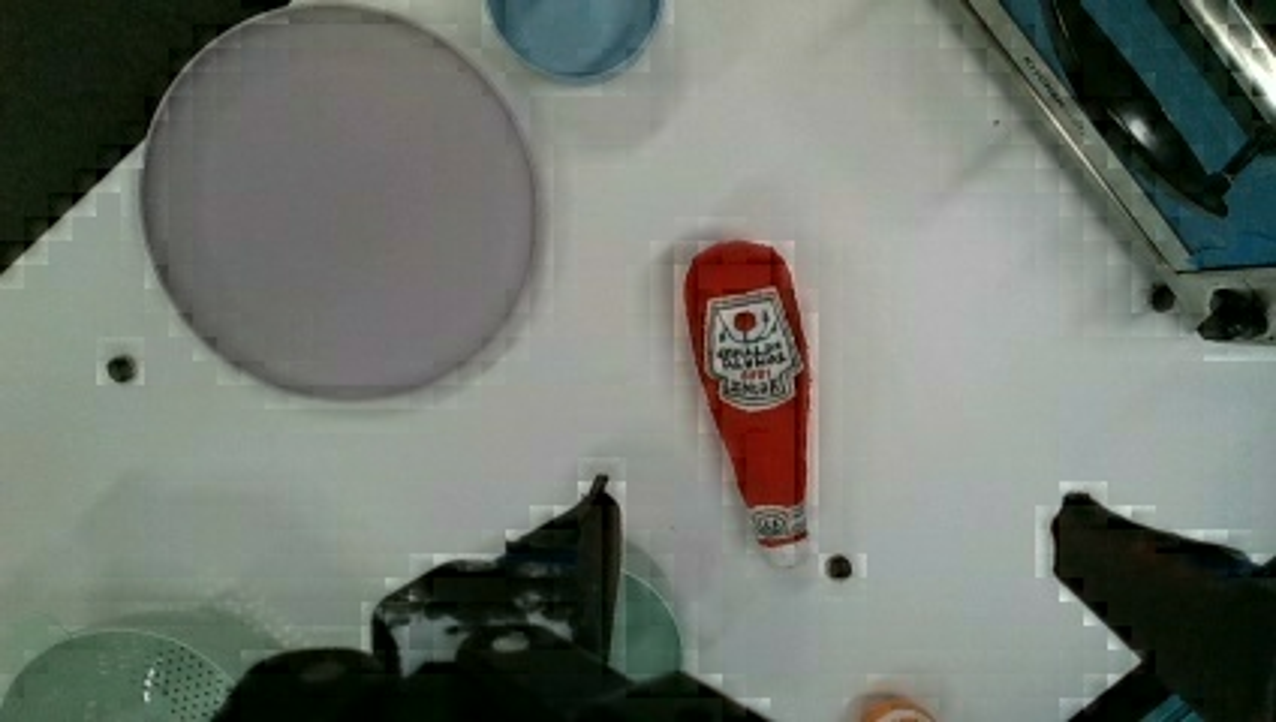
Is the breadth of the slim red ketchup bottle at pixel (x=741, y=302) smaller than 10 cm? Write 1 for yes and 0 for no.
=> 1
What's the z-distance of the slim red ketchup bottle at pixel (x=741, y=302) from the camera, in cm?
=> 55.4 cm
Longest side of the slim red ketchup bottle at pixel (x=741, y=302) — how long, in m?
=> 0.209 m
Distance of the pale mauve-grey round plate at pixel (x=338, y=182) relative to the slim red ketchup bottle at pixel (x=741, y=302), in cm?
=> 24.5 cm
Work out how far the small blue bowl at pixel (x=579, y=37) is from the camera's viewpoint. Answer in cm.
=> 53.0 cm
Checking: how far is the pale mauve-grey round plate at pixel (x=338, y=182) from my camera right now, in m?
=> 0.537 m
